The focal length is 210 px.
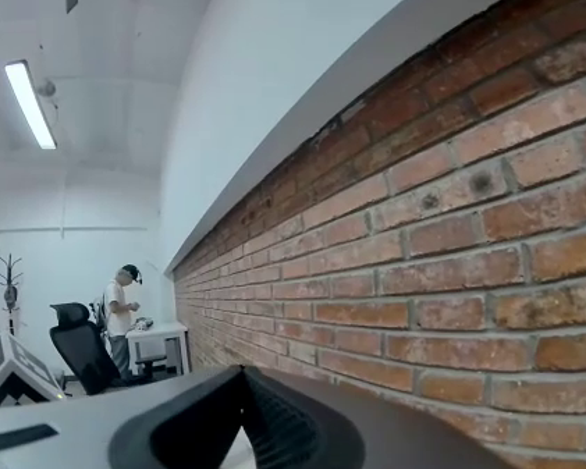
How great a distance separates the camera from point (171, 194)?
165.4 centimetres

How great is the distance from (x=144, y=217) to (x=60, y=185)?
1.44 metres

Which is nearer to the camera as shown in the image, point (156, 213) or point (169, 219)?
point (169, 219)

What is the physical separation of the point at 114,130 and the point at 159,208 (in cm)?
130.7

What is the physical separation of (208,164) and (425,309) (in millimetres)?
847

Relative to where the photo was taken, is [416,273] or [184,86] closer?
[416,273]

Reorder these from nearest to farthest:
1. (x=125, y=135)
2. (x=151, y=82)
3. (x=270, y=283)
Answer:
(x=270, y=283) < (x=151, y=82) < (x=125, y=135)

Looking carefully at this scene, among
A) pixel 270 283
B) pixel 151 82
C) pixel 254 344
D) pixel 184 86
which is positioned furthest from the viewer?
pixel 151 82

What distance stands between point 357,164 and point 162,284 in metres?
3.02

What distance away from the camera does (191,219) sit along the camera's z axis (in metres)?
1.03

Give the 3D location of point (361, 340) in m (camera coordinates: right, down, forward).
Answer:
(0.148, 0.211, 0.405)

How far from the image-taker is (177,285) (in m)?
2.32

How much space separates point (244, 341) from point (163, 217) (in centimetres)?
206.8

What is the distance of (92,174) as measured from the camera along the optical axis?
7.454 ft

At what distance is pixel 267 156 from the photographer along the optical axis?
542 mm

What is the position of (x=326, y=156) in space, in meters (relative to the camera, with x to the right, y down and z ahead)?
(0.084, -0.189, 0.515)

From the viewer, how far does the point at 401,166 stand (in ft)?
1.23

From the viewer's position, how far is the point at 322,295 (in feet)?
1.65

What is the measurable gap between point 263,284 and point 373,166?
1.629ft

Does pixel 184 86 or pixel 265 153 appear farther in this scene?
pixel 184 86

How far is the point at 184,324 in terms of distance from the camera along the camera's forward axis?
77.58 inches

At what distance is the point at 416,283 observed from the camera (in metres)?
0.34

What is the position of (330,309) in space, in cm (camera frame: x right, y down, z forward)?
(9.2, 17.2, 47.8)
